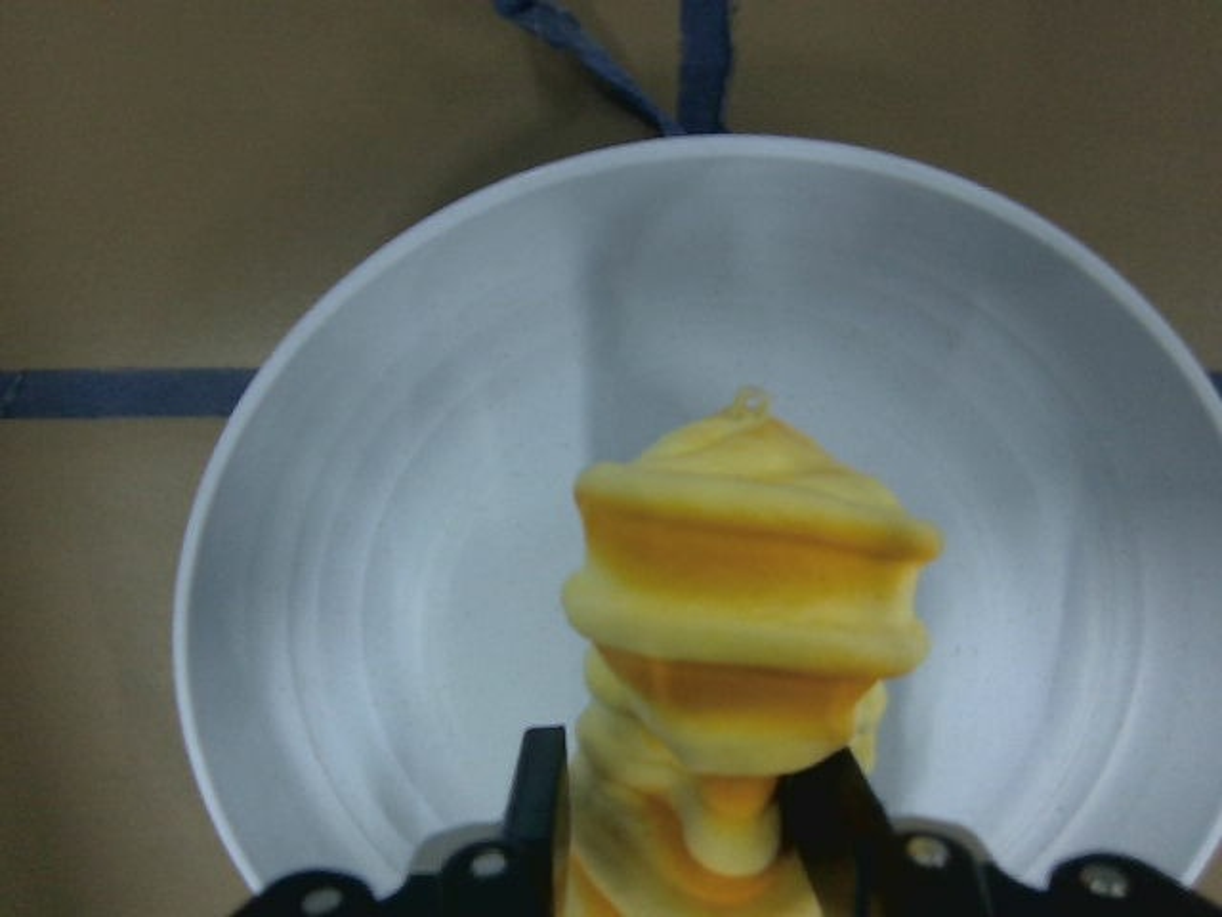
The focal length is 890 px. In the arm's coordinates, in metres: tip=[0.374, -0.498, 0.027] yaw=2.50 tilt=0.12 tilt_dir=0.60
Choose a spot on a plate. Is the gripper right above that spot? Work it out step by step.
Plate: pixel (375, 639)
Going straight down, the gripper lands at: (680, 778)
Gap right in the picture: about -0.063 m
Gap up in the picture: about 0.016 m
Picture right, in the arm's axes = (cos(yaw), sin(yaw)) = (cos(2.50), sin(2.50)) = (-0.801, 0.598)
Picture up, in the arm's axes = (-sin(yaw), cos(yaw)) = (-0.598, -0.801)
Move = gap right * picture right + gap up * picture up = -0.063 * (-0.801, 0.598) + 0.016 * (-0.598, -0.801) = (0.041, -0.050) m
Goal = tip + move = (0.374, -0.498) + (0.041, -0.050) = (0.415, -0.548) m
Distance to move = sqrt(0.041^2 + (-0.050)^2) = 0.065 m
Lined up (within 0.02 m)? 0.065 >= 0.02, so no
